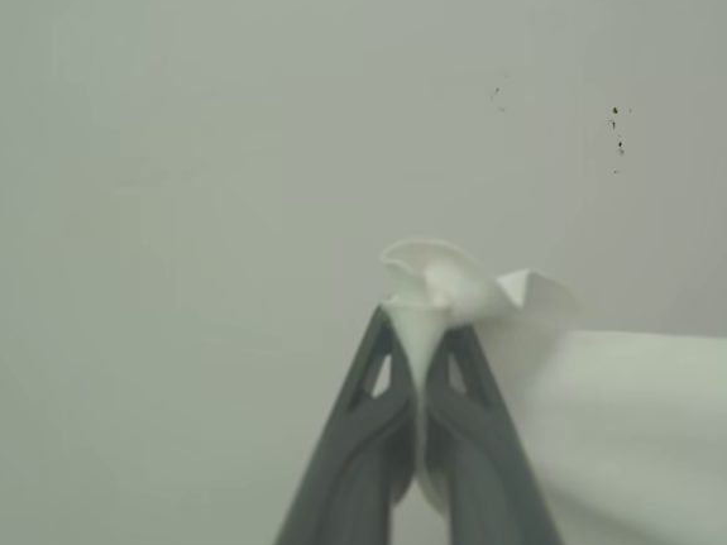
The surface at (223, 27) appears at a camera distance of 47 cm.
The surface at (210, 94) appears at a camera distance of 47 cm.
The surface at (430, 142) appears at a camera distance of 48 cm.
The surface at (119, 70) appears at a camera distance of 47 cm.
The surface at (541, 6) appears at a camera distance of 46 cm.
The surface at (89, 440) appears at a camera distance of 50 cm.
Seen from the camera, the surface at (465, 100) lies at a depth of 47 cm.
